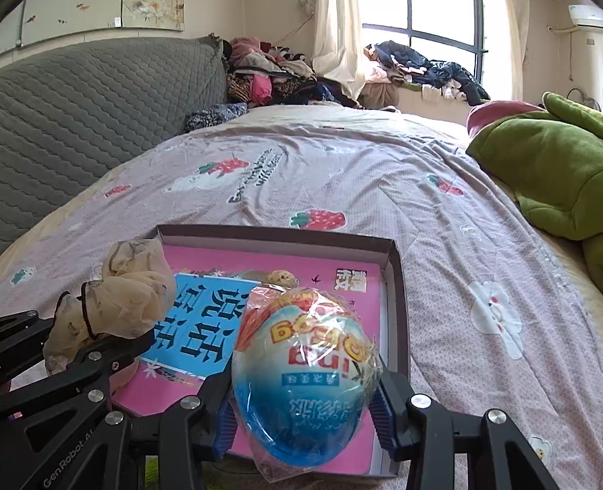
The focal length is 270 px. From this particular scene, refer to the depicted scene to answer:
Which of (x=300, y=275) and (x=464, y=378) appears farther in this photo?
(x=300, y=275)

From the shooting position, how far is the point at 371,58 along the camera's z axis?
2127mm

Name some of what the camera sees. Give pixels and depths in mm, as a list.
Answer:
- large wrapped toy egg (305, 369): 74 mm

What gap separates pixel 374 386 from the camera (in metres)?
0.083

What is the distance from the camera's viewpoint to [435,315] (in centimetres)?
21.9

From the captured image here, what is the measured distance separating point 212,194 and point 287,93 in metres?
1.500

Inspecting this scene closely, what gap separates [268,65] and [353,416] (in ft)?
6.612

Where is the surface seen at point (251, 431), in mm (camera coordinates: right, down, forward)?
(-18, 64, 75)

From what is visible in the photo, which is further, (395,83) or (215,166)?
(395,83)

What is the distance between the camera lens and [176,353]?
19.3cm

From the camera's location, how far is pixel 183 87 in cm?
108.5

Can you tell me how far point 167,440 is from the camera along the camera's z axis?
0.052m

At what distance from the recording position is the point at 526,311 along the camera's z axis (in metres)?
0.205

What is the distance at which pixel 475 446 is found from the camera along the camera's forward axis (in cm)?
5.2

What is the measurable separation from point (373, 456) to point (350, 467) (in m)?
0.016

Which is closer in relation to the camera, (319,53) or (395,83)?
(319,53)

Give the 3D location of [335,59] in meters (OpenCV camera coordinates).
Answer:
(0.267, -1.593, 1.860)

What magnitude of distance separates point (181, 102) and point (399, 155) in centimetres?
108.2
